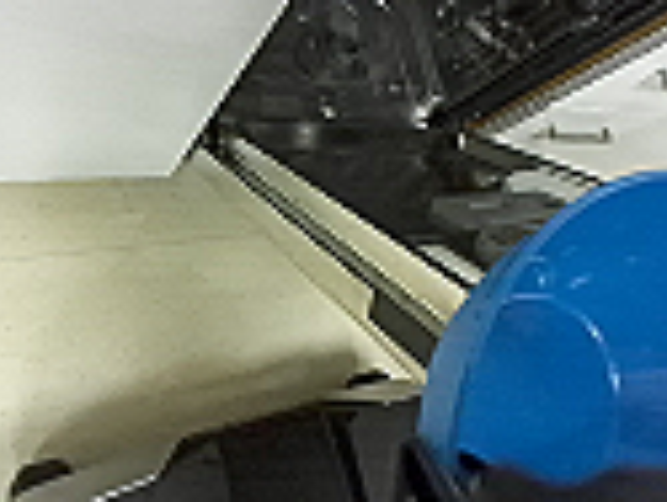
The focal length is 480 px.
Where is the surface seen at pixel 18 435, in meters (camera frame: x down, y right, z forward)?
(0.279, -0.476, 0.746)

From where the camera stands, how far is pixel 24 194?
81.3 centimetres

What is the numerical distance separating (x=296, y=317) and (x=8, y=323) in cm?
49.7

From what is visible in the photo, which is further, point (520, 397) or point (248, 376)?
point (248, 376)

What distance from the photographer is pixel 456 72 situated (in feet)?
3.418

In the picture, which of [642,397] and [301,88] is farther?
[301,88]

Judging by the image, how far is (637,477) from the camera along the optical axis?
0.113 metres

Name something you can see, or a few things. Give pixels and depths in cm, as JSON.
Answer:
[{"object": "blue bowl", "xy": [648, 349], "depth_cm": 21.6}]

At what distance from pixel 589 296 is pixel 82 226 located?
2.760 ft

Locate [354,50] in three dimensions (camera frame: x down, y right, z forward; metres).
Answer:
(-0.431, 0.046, 1.041)

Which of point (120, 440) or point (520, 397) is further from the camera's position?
point (120, 440)

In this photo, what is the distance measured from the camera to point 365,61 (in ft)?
3.431

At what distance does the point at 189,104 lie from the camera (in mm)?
639

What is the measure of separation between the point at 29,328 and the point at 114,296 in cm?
13.2

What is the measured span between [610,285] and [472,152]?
0.792 metres

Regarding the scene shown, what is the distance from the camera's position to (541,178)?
2.746 feet

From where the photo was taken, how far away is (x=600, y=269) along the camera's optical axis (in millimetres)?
202

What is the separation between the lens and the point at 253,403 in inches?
36.58
